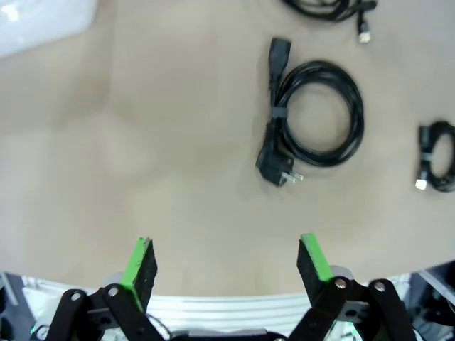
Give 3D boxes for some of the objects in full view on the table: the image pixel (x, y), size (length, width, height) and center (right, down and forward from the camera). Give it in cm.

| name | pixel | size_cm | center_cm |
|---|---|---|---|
| black power cord | [274, 163] | [16.0, 13.4, 3.3] | [10.5, -6.2, 28.4] |
| black coiled cable | [333, 76] | [12.6, 11.7, 2.0] | [11.2, -6.8, 29.0] |

